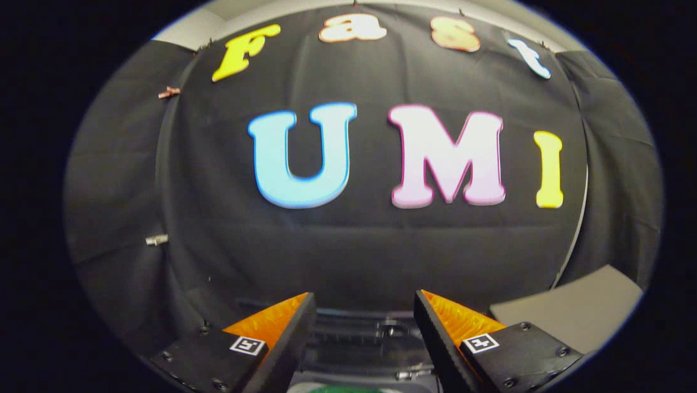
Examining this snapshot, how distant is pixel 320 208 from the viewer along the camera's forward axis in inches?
21.71

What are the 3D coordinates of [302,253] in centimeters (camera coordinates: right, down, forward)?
(-13.5, 18.8, 57.2)

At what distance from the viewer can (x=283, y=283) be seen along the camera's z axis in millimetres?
593

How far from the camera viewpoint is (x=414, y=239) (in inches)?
21.00

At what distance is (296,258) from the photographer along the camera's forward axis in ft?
1.889

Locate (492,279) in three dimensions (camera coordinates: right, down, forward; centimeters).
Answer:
(47.8, 30.9, 51.5)

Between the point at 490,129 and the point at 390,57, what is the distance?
0.390m

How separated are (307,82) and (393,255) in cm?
62.9

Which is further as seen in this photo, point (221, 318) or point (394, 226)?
point (221, 318)

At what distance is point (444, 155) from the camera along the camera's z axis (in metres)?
0.503

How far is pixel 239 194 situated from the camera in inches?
22.60

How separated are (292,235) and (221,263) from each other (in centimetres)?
34.7

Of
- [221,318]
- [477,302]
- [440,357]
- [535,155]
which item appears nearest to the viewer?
[440,357]

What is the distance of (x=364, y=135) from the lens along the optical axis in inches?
20.45

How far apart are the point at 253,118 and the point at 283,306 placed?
24.06 inches

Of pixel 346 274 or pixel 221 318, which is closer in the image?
pixel 346 274

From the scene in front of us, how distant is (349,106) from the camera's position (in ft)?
1.687
